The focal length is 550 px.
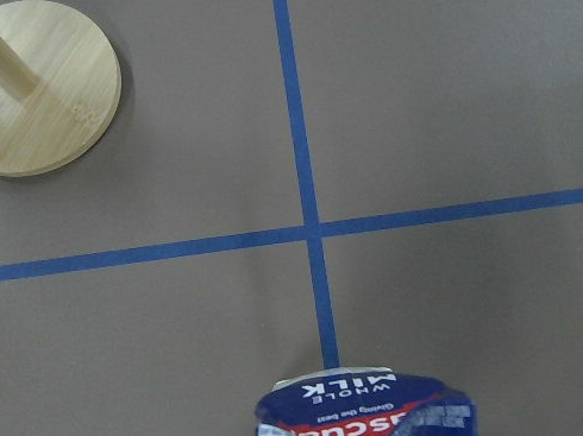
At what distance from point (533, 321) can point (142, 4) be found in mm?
343

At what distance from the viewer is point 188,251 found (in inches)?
14.12

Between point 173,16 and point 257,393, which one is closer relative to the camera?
point 257,393

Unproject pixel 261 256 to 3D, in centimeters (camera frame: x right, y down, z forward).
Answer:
(-1.9, 2.5, 35.7)

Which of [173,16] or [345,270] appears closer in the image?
[345,270]

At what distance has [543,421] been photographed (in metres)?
0.33

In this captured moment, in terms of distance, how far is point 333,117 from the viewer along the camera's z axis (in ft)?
1.24

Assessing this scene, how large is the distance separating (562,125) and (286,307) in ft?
0.74

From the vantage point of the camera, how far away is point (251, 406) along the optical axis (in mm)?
335

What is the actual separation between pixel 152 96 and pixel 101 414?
20.8 cm

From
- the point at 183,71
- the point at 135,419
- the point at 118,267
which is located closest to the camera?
the point at 135,419

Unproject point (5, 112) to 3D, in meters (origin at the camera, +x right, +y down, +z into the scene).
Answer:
(-0.186, -0.069, 0.370)

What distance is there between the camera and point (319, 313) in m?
0.35

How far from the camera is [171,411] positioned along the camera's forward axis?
1.103ft

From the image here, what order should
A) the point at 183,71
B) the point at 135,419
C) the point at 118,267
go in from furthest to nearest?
the point at 183,71, the point at 118,267, the point at 135,419

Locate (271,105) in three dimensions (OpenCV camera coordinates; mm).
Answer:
(-13, -77, 381)

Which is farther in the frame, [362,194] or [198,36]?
[198,36]

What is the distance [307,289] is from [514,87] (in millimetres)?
201

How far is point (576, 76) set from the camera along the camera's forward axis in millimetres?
381

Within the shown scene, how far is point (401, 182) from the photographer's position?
1.200 feet

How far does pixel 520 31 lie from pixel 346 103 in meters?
0.14

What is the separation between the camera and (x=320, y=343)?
34.3 centimetres

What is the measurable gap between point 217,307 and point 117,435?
3.76 inches
